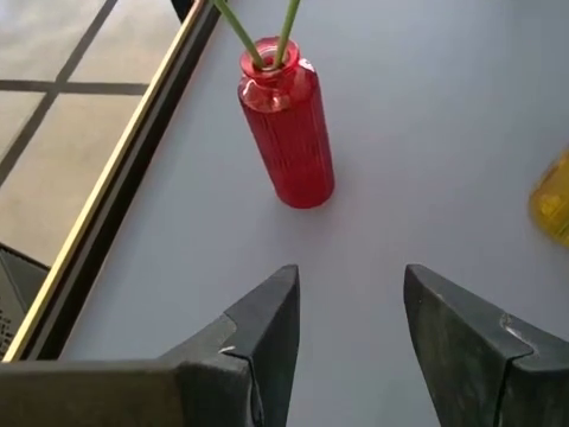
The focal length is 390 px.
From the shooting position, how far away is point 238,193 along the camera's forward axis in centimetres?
34.5

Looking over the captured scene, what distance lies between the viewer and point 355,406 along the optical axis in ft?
0.80

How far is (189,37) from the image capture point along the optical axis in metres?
0.44

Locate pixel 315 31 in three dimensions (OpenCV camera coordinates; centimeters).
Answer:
(3.6, -20.6, 43.2)

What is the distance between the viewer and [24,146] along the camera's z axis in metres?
1.73

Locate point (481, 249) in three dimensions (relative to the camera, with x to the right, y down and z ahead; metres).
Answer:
(0.148, 0.027, 0.276)

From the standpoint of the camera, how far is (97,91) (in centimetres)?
181.2

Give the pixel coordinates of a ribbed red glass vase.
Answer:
[287,125]

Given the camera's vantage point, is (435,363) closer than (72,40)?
Yes

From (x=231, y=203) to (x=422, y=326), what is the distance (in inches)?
10.52

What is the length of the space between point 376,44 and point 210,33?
197mm

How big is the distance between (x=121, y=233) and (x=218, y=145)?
11.8 cm

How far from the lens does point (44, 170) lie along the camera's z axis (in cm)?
163.5

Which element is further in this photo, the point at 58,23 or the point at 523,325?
the point at 58,23

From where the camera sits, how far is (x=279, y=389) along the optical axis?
0.251 feet

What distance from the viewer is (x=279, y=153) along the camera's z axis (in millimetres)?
262

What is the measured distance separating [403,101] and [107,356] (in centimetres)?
33.3

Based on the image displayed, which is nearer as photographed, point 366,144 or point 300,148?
point 300,148
